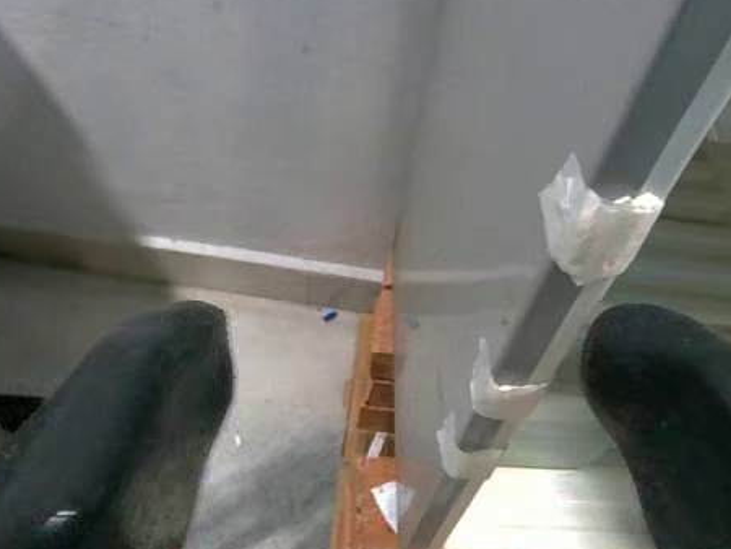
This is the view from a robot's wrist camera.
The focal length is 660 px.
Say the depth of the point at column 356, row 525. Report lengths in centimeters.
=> 62.6 cm
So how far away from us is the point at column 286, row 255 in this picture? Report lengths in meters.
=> 0.921 m
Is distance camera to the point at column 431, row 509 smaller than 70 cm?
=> yes
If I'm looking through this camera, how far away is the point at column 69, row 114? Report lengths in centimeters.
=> 77.8 cm
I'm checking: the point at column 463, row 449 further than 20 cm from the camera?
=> yes
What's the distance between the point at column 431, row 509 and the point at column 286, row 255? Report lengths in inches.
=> 20.4 in
